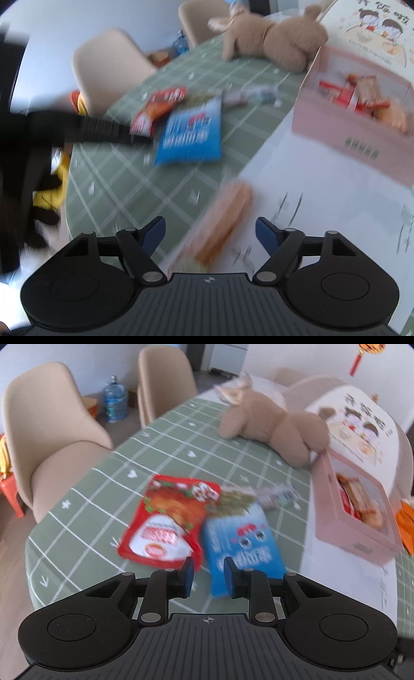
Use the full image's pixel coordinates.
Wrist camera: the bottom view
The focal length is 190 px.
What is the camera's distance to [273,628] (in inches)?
2.16

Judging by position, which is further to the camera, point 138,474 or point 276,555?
point 138,474

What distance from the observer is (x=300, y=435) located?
0.331 m

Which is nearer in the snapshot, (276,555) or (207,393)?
(276,555)

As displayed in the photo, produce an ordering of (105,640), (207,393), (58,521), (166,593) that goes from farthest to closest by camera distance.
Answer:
(207,393) > (58,521) > (166,593) > (105,640)

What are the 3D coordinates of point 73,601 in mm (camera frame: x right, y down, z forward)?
(-55, 35, 59)

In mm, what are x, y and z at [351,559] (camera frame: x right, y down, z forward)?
(255, 80, 270)

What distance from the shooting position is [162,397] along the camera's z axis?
734 millimetres

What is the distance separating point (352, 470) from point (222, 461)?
313mm

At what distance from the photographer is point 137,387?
5.899ft

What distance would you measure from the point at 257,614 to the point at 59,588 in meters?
0.220

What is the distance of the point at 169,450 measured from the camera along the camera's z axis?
32.5cm

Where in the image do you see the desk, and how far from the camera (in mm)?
(103, 488), 251 mm

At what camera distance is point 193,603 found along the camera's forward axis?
0.636 ft

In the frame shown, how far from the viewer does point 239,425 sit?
348 millimetres

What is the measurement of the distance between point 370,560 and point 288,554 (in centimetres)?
20.4

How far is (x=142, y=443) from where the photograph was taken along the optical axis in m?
0.322

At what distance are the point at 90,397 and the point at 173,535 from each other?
1950 millimetres
